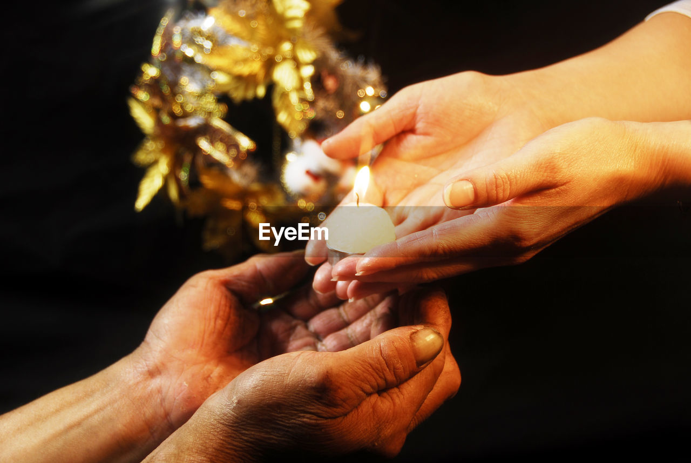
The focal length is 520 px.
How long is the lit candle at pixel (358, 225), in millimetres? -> 48 millimetres
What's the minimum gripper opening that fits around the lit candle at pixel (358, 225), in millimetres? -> 32 millimetres
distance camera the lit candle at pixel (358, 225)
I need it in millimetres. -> 243 millimetres
